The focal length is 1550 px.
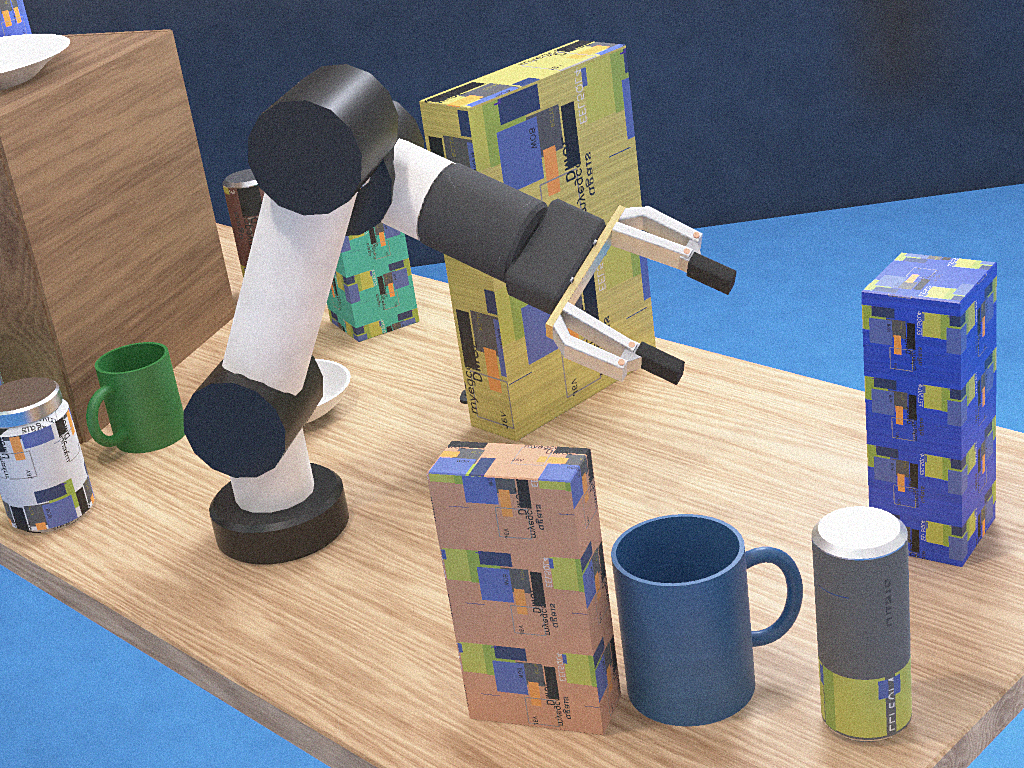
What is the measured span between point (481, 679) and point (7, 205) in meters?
0.640

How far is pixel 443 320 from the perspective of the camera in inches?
61.64

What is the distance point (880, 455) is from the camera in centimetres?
105.6

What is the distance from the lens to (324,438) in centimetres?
136.2

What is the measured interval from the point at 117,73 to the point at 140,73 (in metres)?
0.037

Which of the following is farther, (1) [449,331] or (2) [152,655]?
(1) [449,331]

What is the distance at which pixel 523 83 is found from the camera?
122.6 centimetres

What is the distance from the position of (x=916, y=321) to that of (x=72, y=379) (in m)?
0.767

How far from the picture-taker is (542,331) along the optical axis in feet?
4.269

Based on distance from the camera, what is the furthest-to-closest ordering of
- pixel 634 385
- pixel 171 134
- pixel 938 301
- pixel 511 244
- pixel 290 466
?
pixel 171 134
pixel 634 385
pixel 290 466
pixel 511 244
pixel 938 301

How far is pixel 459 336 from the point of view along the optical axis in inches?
51.41

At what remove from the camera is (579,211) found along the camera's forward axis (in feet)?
3.592

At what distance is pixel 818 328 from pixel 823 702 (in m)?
2.324

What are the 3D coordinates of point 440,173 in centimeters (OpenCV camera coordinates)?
(-5.1, -14.9, 109.8)

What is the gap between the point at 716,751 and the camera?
0.921 meters

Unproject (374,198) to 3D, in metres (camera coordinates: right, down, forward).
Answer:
(-0.097, -0.131, 1.099)

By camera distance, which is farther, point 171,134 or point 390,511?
point 171,134
